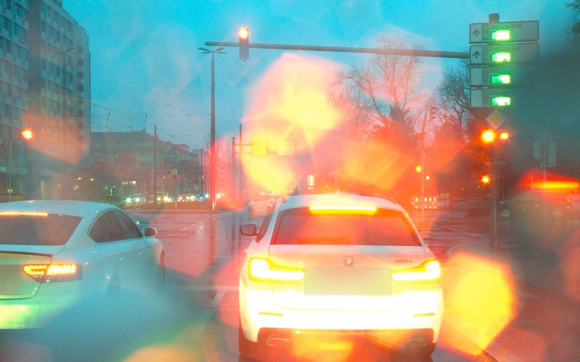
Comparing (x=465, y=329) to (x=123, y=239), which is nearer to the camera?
(x=465, y=329)

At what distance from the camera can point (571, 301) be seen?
883cm

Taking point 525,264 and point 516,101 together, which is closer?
point 525,264

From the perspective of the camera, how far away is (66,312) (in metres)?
5.07

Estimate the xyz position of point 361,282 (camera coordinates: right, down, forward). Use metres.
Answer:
(0.57, 0.77, 4.81)

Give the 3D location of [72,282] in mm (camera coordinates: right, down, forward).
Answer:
(-1836, 823, 5148)

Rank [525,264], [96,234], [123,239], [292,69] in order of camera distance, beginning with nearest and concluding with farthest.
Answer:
[96,234]
[123,239]
[525,264]
[292,69]

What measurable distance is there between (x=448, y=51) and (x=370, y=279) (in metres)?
12.8

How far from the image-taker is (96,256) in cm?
548

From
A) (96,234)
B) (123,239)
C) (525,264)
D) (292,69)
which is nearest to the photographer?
(96,234)

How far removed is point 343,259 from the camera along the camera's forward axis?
4.83 metres

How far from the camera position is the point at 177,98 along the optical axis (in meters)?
48.5

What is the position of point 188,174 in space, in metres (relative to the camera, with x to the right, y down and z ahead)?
(-8.19, -0.48, 48.98)

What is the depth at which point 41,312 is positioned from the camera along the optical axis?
16.5ft

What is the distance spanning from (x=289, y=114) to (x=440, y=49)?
53058mm

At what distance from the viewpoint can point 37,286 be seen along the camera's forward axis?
5.03 m

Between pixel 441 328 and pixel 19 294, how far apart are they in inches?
134

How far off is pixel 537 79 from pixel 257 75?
2139 inches

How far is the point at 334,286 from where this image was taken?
15.7 ft

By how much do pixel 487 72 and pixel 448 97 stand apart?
1.17 meters

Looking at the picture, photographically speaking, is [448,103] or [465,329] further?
[448,103]

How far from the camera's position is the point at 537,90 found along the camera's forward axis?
15997 millimetres

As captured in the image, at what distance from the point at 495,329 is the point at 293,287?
5.23 feet
